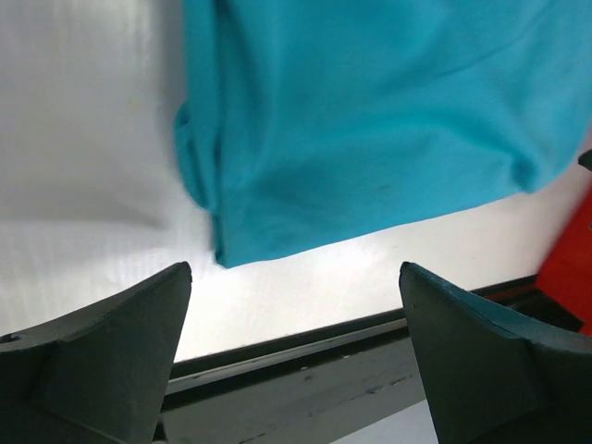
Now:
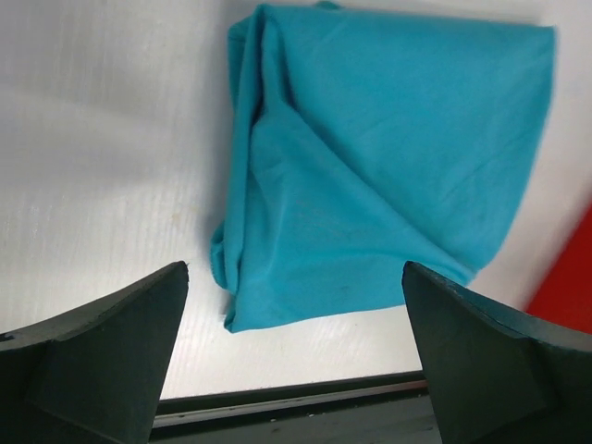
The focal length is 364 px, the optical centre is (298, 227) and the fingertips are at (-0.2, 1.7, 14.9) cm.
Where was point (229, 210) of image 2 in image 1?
[194, 73]
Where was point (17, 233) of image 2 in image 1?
out of view
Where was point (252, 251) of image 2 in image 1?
[235, 133]
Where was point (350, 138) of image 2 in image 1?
out of view
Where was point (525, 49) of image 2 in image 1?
out of view
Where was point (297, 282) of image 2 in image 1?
[310, 183]
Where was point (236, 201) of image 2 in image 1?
[202, 57]
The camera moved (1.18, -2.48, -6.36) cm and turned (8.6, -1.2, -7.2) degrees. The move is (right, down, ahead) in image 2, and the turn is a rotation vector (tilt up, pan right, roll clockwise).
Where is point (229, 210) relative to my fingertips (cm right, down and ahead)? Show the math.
Match in image 1: (194, 73)
Lens distortion: small
Without the rotation = (194, 73) rotated by (-8.6, 1.2, 7.2) degrees = (223, 124)
Parallax in y = 124 - 210 = -86 px
Pixels from centre = 124 - 227 = -103 px
Depth = (focal length · move down - pixels from centre · move ahead) / parallax = (364 · (-2.48) - (-103) · (-6.36)) / (-86) = (-902.72 - 655.08) / (-86) = -1557.8 / (-86) = 18.1 cm
Right of the camera = (x - centre x) · depth / focal length = (229 - 298) · 18.1 / 364 = -3.4 cm
Down from the camera = (y - centre y) · depth / focal length = (210 - 227) · 18.1 / 364 = -0.8 cm
Offset = (right, down, depth) - fingertips = (-3.4, -0.8, 18.1) - (-0.2, 1.7, 14.9) = (-3.2, -2.5, 3.2) cm
Between the fingers? no
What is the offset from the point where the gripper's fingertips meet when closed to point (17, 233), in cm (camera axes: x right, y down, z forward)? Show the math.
Match in image 1: out of view, so can't triangulate
Depth ≈ 16.8 cm
Right of the camera ≈ -13.2 cm
Down from the camera ≈ 0.3 cm
Offset = (right, down, depth) - fingertips = (-13.2, 0.3, 16.8) - (-0.2, 1.7, 14.9) = (-13.0, -1.4, 1.9) cm
Between the fingers? no
